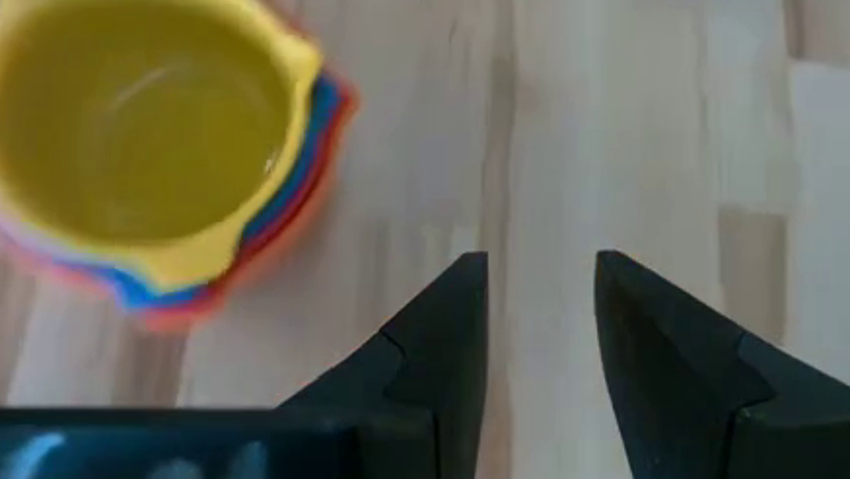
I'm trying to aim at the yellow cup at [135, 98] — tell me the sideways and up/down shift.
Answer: left by 10.3 cm; up by 1.8 cm
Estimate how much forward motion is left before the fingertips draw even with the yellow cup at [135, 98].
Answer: about 6.2 cm
